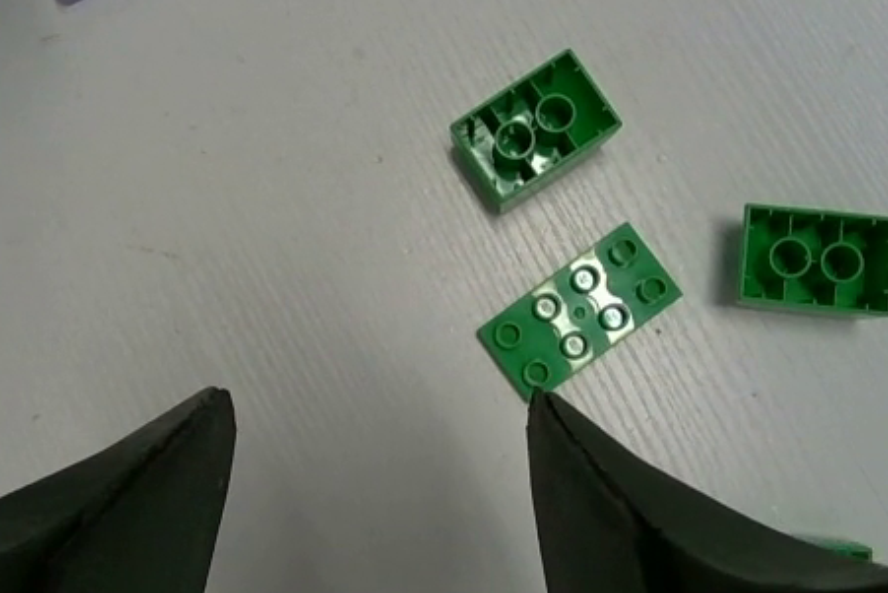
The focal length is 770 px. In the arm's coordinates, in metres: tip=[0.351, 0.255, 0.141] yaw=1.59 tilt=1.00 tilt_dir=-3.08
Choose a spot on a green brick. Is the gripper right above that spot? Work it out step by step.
Green brick: pixel (615, 286)
Spot straight below the gripper: (419, 408)
Offset right in the image ~ 0.066 m
Offset up in the image ~ 0.042 m
Image right, in the arm's axes = (cos(yaw), sin(yaw)) = (cos(1.59), sin(1.59)) = (-0.019, 1.000)
Image up, in the arm's axes = (-sin(yaw), cos(yaw)) = (-1.000, -0.019)
Move = offset right * image right + offset up * image up = 0.066 * (-0.019, 1.000) + 0.042 * (-1.000, -0.019) = (-0.043, 0.065) m
Target = tip + move = (0.351, 0.255) + (-0.043, 0.065) = (0.308, 0.320) m
Distance to move = sqrt((-0.043)**2 + 0.065**2) = 0.078 m
Lined up (within 0.02 m)? 0.078 >= 0.02, so no
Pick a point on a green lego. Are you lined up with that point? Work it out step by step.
Green lego: pixel (812, 261)
Spot straight below the gripper: (419, 408)
Offset right in the image ~ 0.127 m
Offset up in the image ~ 0.049 m
Image right, in the arm's axes = (cos(yaw), sin(yaw)) = (cos(1.59), sin(1.59)) = (-0.019, 1.000)
Image up, in the arm's axes = (-sin(yaw), cos(yaw)) = (-1.000, -0.019)
Move = offset right * image right + offset up * image up = 0.127 * (-0.019, 1.000) + 0.049 * (-1.000, -0.019) = (-0.051, 0.126) m
Target = tip + move = (0.351, 0.255) + (-0.051, 0.126) = (0.300, 0.381) m
Distance to move = sqrt((-0.051)**2 + 0.126**2) = 0.136 m
Lined up (within 0.02 m)? 0.136 >= 0.02, so no
